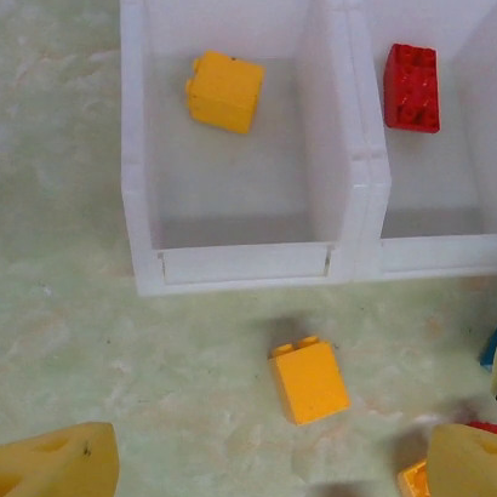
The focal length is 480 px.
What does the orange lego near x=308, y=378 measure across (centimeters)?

Maybe 3.5 centimeters.

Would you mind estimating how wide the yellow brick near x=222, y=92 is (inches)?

Around 1.7 inches across.

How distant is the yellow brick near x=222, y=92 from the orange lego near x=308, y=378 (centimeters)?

approx 17.6 centimeters

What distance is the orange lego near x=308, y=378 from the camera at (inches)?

10.2 inches, roughly.

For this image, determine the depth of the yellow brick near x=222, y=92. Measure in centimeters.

Looks like 28.9 centimeters.

